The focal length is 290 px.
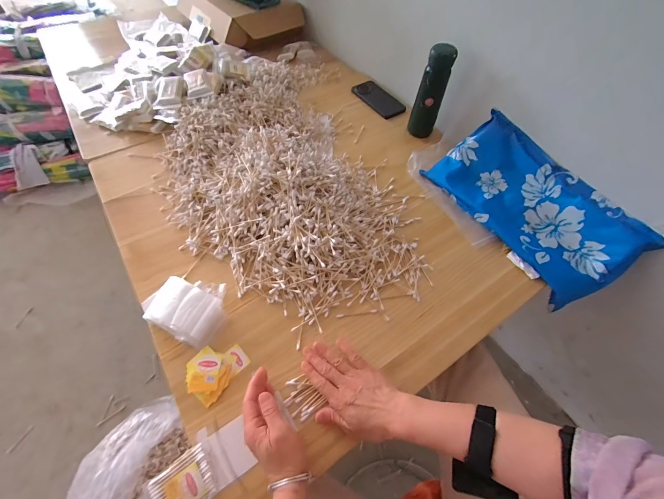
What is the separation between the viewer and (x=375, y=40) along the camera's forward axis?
743 mm

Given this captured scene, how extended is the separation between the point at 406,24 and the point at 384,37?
72 millimetres

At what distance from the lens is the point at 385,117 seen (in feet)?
2.389

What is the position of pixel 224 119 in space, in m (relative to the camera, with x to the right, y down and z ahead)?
(-0.231, -0.280, 0.636)

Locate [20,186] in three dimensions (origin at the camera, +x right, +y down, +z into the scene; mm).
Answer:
(-1213, -244, 1148)

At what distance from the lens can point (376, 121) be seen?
0.724 m

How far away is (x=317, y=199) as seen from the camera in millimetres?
528

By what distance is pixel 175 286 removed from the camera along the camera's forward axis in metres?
0.467

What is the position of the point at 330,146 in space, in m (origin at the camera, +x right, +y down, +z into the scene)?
(-0.003, -0.236, 0.674)

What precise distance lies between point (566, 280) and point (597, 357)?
250 millimetres

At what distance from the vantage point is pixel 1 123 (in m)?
1.121

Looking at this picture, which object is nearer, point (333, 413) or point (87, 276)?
point (333, 413)

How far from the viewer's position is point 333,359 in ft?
1.403

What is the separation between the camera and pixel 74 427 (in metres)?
0.800

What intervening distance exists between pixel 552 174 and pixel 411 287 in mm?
317

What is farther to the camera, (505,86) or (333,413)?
(505,86)

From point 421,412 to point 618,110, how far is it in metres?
0.461

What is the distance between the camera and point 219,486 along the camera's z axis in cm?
37.0

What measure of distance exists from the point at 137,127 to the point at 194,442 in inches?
26.20

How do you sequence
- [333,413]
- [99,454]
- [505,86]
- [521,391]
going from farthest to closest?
[521,391] → [99,454] → [505,86] → [333,413]

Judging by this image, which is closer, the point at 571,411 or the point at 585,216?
the point at 585,216

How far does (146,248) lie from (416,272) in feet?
1.558

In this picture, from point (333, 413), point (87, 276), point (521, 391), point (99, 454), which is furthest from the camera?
point (87, 276)
